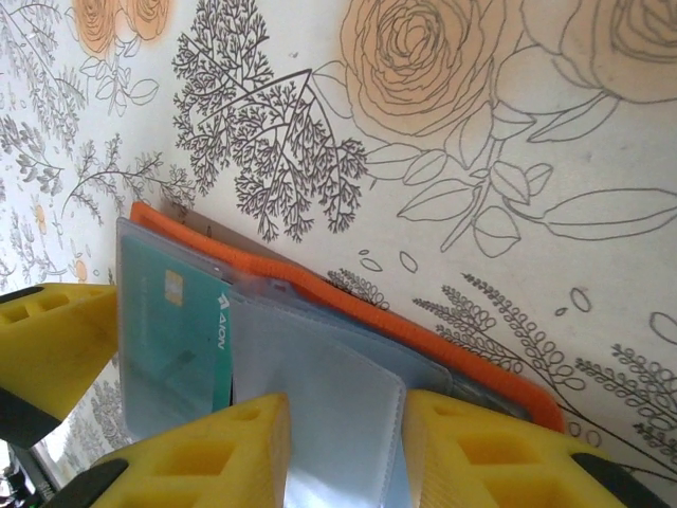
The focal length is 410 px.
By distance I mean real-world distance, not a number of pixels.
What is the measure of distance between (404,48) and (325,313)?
6.4cm

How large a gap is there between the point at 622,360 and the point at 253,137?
10.1 cm

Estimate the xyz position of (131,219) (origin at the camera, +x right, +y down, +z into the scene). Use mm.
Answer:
(-79, -13, 155)

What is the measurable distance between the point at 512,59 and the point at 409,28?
23 millimetres

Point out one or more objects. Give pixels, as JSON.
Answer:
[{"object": "loose clear leaf", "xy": [318, 350]}]

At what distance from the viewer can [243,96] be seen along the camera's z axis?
0.12m

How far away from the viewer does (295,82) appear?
4.11 inches

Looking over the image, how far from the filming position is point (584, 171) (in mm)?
69

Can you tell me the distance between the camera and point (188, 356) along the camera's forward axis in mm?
133

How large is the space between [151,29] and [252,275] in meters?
0.09

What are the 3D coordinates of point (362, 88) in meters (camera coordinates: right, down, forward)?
(0.005, -0.037, 0.093)

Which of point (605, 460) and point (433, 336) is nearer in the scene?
point (605, 460)

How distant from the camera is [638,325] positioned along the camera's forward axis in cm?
6.8

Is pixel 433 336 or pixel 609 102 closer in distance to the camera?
pixel 609 102

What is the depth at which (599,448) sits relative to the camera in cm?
7.5

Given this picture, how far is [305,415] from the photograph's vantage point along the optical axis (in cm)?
10.5

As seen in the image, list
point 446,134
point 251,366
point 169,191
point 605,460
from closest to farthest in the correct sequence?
1. point 605,460
2. point 446,134
3. point 251,366
4. point 169,191

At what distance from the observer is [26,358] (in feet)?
0.50
